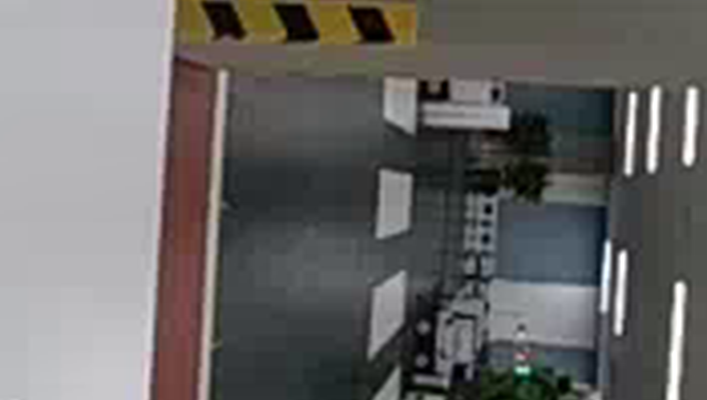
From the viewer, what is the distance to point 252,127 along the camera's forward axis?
11.868ft

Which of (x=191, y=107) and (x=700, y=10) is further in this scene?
(x=191, y=107)

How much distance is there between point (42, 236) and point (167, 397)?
8.011 ft

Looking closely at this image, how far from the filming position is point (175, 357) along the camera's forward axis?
2883 millimetres

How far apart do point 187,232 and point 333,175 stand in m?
2.273

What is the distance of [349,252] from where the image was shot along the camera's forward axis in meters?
5.716

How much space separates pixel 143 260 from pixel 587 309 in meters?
13.496

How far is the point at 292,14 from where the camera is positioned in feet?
7.100

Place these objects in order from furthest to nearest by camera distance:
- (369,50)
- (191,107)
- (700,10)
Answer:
(191,107) > (369,50) > (700,10)

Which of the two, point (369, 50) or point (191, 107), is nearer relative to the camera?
point (369, 50)

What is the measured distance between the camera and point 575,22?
202.4 centimetres

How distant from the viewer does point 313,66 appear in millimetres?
2694

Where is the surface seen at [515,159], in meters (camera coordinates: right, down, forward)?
(2.559, -0.645, 13.805)

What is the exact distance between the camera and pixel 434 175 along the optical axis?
10454 millimetres

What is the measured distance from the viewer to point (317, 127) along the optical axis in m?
4.703

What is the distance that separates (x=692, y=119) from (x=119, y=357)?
8.427 m

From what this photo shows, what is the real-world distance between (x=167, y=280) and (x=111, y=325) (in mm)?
2229

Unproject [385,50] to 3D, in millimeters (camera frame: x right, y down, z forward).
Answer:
(86, -393, 2293)

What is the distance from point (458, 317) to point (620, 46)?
7.913m

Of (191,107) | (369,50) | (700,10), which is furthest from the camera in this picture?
(191,107)

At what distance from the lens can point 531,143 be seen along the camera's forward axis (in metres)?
13.766

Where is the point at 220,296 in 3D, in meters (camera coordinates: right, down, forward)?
(-0.506, 0.368, 3.356)
